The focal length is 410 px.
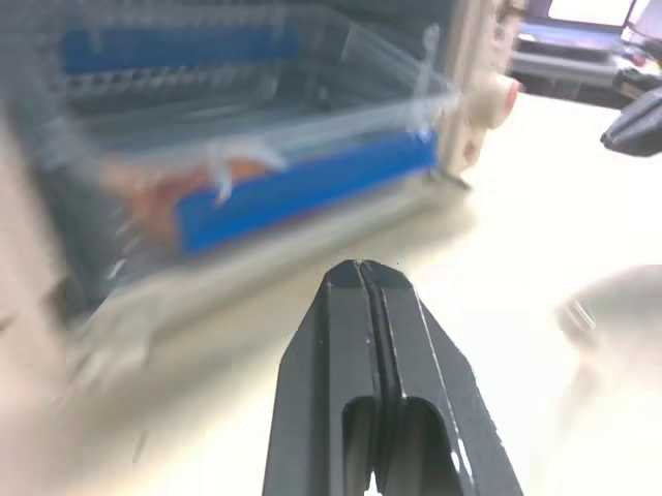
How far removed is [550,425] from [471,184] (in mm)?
213

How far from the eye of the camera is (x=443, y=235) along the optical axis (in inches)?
10.74

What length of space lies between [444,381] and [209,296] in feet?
0.520

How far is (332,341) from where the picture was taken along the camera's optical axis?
2.59 inches

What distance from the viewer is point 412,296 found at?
77 millimetres

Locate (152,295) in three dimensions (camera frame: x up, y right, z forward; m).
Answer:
(-0.020, -0.080, 0.181)

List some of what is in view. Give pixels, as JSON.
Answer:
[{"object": "blue clip bar", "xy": [299, 192]}]

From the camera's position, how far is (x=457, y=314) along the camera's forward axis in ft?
0.698

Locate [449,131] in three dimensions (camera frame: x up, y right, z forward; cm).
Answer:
(8.6, 8.6, 29.6)

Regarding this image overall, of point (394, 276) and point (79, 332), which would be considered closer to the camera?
point (394, 276)

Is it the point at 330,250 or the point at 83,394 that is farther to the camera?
the point at 330,250

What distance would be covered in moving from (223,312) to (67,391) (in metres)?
0.070

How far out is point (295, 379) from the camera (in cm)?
6.3

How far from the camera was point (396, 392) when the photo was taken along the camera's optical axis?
6.0cm

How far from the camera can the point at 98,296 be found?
0.169 m

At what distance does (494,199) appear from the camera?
1.036 feet

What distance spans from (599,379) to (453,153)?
0.180 meters

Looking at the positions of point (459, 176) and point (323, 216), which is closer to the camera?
point (323, 216)
